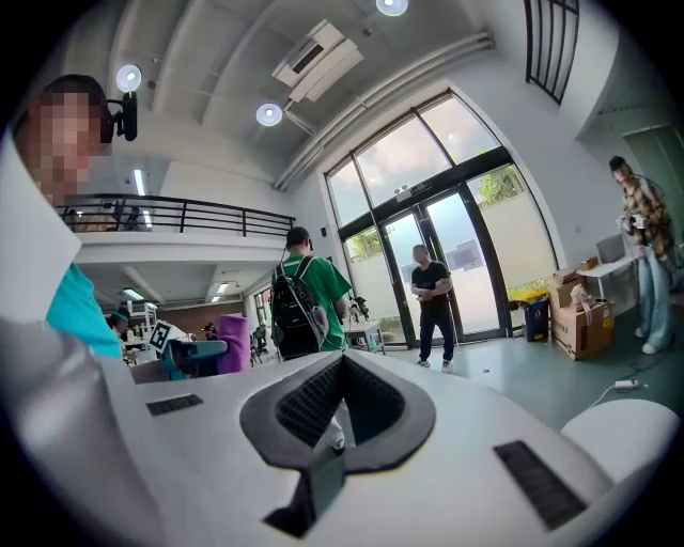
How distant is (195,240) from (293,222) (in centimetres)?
253.6

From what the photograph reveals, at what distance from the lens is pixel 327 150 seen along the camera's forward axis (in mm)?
3378

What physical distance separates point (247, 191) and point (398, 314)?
438.5 centimetres

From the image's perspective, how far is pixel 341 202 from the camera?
3623 mm

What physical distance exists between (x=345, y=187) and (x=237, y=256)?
9.060ft

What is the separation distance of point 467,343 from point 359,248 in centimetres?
261.1

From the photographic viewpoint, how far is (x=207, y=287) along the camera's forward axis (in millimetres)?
4198

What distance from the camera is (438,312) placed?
5.622 feet

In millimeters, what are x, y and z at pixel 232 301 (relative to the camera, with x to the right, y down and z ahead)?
(-4682, 1192, 5904)

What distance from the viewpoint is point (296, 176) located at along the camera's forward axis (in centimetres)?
391.7

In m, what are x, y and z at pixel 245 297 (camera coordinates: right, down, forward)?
(-4.086, 0.998, 5.996)

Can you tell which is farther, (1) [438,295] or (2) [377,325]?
(2) [377,325]

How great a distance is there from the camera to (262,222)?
3471mm

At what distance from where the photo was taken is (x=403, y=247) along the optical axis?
2740 mm

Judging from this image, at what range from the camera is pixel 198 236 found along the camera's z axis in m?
2.130

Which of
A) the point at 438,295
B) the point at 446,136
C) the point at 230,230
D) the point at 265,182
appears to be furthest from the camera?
the point at 265,182

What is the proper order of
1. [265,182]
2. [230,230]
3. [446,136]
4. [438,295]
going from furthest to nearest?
[265,182]
[230,230]
[446,136]
[438,295]

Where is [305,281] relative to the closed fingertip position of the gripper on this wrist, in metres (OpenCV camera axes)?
(-0.230, -0.004, 0.840)

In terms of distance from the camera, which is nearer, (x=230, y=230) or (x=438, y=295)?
(x=438, y=295)

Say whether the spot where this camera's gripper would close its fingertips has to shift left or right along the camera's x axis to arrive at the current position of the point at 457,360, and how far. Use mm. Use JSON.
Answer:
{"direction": "right", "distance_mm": 1502}

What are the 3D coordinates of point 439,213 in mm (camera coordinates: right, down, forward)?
(1522, -967, 2301)

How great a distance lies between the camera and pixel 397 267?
282.8 cm

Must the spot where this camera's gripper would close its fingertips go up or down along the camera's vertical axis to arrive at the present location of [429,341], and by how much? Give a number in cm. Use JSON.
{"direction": "down", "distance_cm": 81.1}

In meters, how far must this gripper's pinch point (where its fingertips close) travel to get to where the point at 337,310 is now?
0.945

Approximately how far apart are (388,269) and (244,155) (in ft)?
15.216

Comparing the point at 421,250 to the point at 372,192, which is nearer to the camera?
the point at 421,250

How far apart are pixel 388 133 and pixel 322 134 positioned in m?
1.429
